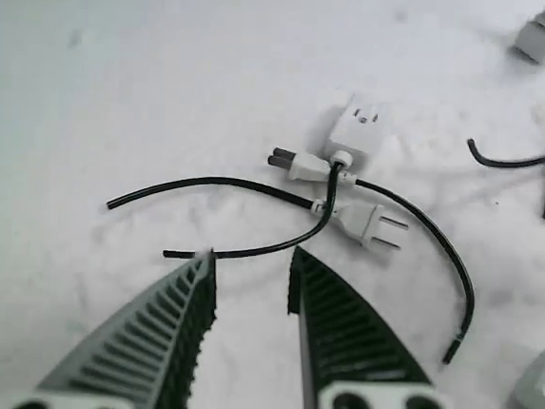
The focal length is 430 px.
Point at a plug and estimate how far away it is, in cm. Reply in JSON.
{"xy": [366, 223], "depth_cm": 21.4}
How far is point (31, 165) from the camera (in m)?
0.245
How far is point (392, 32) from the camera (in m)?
0.275
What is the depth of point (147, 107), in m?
0.259
